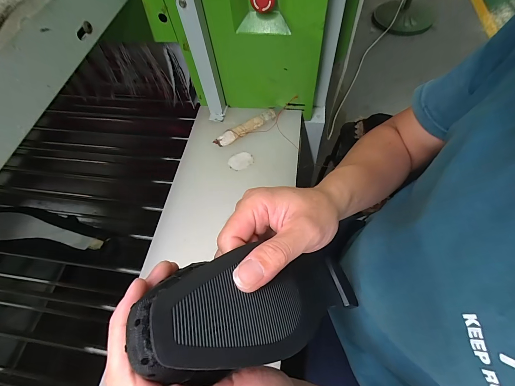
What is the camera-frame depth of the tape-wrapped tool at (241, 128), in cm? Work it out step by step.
Edges: (215, 144), (275, 112)
Physical size parallel to the image plane ~ 14.7 cm
Size in pixels = sqrt((275 - 215)**2 + (144 - 112)**2) = 68 px
Focal length ~ 260 px
Depth = focal length * physical size / size in pixels = 260 * 14.7 / 68 = 56.2 cm
